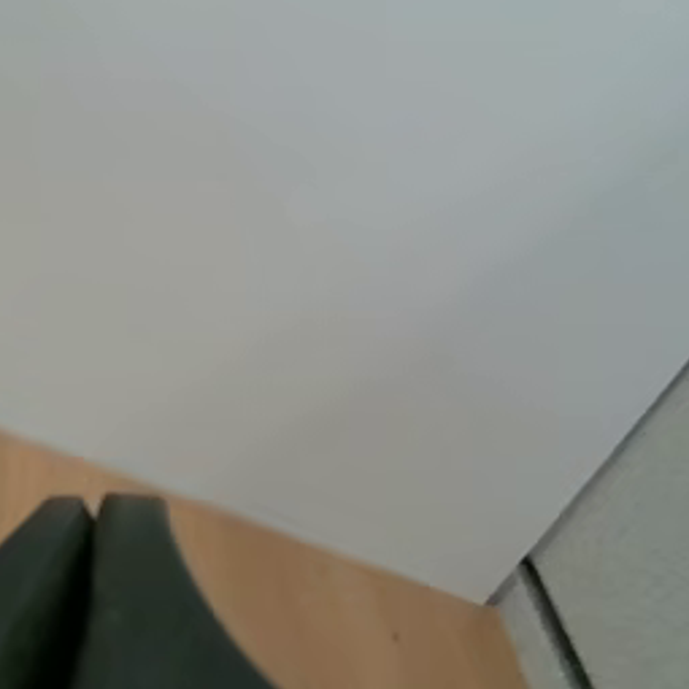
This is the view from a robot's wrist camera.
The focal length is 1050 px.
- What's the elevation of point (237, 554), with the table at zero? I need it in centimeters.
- Roughly 0.0 cm.
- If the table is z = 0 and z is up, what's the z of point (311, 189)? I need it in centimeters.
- Roughly 20.0 cm.
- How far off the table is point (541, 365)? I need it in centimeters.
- Roughly 16.5 cm.
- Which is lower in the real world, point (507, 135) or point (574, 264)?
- Point (574, 264).
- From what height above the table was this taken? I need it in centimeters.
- Roughly 35.1 cm.
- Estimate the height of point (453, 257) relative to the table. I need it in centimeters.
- Roughly 20.0 cm.
